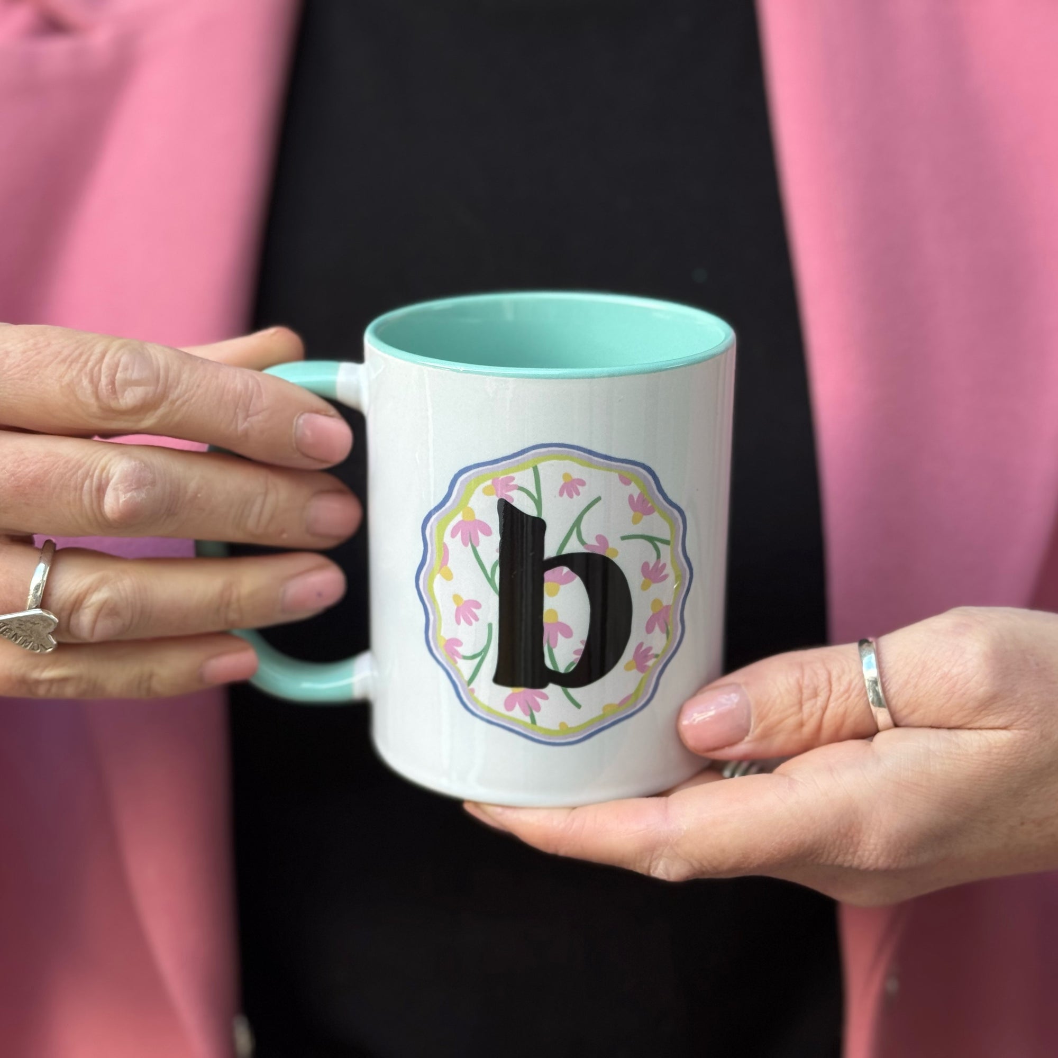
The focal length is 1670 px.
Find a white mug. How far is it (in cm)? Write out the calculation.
Location: (502, 530)
Edges: (507, 801), (562, 293)
Span in the image = sqrt((562 - 507)^2 + (801 - 293)^2) = 511 px
Real span: about 10.9 cm
Distance from the camera = focal length * real span / span in the image = 1670 * 10.9 / 511 = 35.6 cm
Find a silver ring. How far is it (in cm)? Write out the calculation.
Location: (874, 684)
Edges: (864, 639), (884, 730)
Span in the image = sqrt((884 - 864)^2 + (730 - 639)^2) = 93 px
Real span: about 2.0 cm
Distance from the camera = focal length * real span / span in the image = 1670 * 2.0 / 93 = 35.9 cm
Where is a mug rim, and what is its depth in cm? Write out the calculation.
Location: (551, 372)
Edges: (364, 331), (732, 334)
Span in the image = sqrt((732 - 364)^2 + (334 - 331)^2) = 368 px
Real span: about 7.9 cm
Distance from the camera = focal length * real span / span in the image = 1670 * 7.9 / 368 = 35.9 cm
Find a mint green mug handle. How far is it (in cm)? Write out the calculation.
Location: (268, 658)
Edges: (303, 699), (319, 359)
Span in the image = sqrt((319 - 303)^2 + (699 - 359)^2) = 340 px
Real span: about 8.0 cm
Distance from the camera = focal length * real span / span in the image = 1670 * 8.0 / 340 = 39.3 cm
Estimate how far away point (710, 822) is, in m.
0.357
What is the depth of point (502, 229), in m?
0.463
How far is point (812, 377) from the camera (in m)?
0.441
